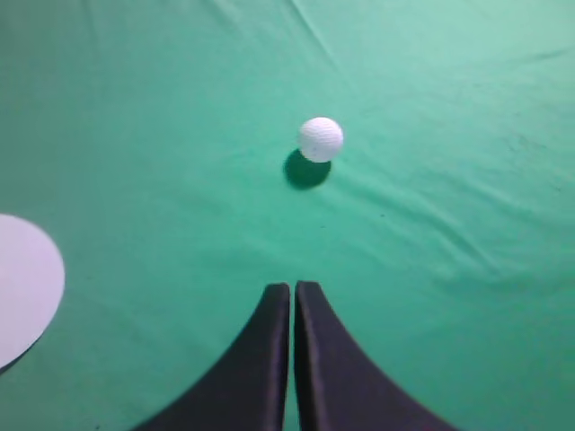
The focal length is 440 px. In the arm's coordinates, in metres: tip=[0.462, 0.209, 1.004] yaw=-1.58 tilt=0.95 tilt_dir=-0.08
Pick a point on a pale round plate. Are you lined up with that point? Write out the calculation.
Pale round plate: at (32, 277)
Going straight down, the gripper lands at: (261, 419)
Error right in the picture ≈ -0.165 m
Error up in the picture ≈ 0.086 m
Picture right, in the arm's axes = (cos(yaw), sin(yaw)) = (cos(-1.58), sin(-1.58)) = (-0.009, -1.000)
Picture up, in the arm's axes = (-sin(yaw), cos(yaw)) = (1.000, -0.009)
Move = error right · picture right + error up · picture up = -0.165 · (-0.009, -1.000) + 0.086 · (1.000, -0.009) = (0.087, 0.164) m
Goal = tip + move = (0.462, 0.209) + (0.087, 0.164) = (0.549, 0.373) m
Distance to move = √(0.087² + 0.164²) = 0.186 m
Lined up (within 0.02 m)? 0.186 ≥ 0.02, so no
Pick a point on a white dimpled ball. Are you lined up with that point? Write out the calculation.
White dimpled ball: at (320, 134)
Going straight down, the gripper lands at: (261, 419)
Error right in the picture ≈ 0.039 m
Error up in the picture ≈ 0.209 m
Picture right, in the arm's axes = (cos(yaw), sin(yaw)) = (cos(-1.58), sin(-1.58)) = (-0.009, -1.000)
Picture up, in the arm's axes = (-sin(yaw), cos(yaw)) = (1.000, -0.009)
Move = error right · picture right + error up · picture up = 0.039 · (-0.009, -1.000) + 0.209 · (1.000, -0.009) = (0.209, -0.041) m
Goal = tip + move = (0.462, 0.209) + (0.209, -0.041) = (0.671, 0.168) m
Distance to move = √(0.209² + (-0.041)²) = 0.213 m
Lined up (within 0.02 m)? 0.213 ≥ 0.02, so no
